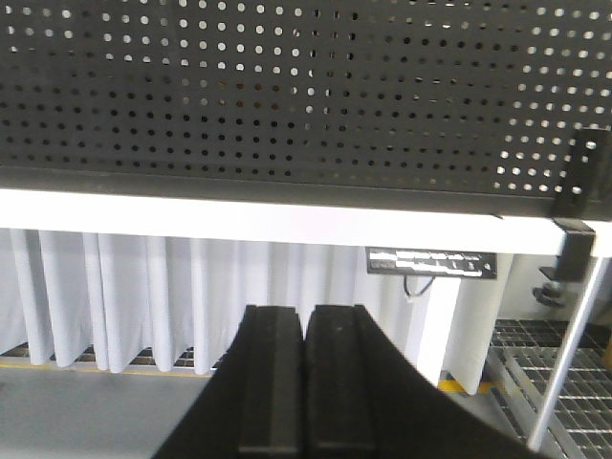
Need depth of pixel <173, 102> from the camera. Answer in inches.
I'd estimate 17.1 in.
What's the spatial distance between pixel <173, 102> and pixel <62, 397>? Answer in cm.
Estimated: 120.9 cm.
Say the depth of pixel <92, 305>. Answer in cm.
Maybe 131.1 cm.
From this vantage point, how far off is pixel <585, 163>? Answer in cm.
47.0 cm.
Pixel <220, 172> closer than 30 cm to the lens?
no
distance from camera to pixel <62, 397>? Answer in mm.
Pixel <62, 397> sits about 1323 mm away.
